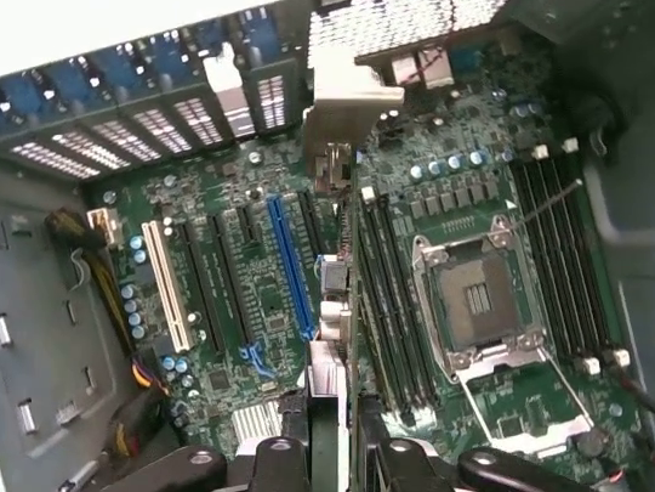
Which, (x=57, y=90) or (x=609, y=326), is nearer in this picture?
(x=57, y=90)

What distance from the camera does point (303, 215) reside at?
0.312m

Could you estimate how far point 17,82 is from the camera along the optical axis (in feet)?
0.619

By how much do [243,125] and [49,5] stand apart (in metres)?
0.133

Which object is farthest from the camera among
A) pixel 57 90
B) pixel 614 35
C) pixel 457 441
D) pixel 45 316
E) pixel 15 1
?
pixel 457 441

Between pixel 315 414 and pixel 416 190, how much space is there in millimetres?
216

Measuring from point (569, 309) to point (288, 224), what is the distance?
0.198 metres

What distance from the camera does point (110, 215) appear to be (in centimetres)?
29.7

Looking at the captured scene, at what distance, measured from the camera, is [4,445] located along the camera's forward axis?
0.173m

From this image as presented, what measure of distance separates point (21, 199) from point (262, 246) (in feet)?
0.464

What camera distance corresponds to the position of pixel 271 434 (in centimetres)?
30.5

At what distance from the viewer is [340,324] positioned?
151 millimetres

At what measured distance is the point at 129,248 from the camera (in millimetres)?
311

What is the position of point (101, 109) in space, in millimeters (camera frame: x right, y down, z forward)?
(-100, -60, 208)

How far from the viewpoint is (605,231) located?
0.329 metres

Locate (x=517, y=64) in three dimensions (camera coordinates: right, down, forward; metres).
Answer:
(0.128, -0.122, 0.334)

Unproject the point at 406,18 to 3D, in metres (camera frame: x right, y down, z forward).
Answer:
(0.041, -0.118, 0.255)

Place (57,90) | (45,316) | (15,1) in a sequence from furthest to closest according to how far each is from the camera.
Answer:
(45,316) → (57,90) → (15,1)

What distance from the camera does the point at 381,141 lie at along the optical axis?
0.325 metres

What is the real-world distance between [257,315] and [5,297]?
151 millimetres

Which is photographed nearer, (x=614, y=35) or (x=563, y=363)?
(x=614, y=35)

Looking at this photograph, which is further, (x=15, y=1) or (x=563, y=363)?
(x=563, y=363)
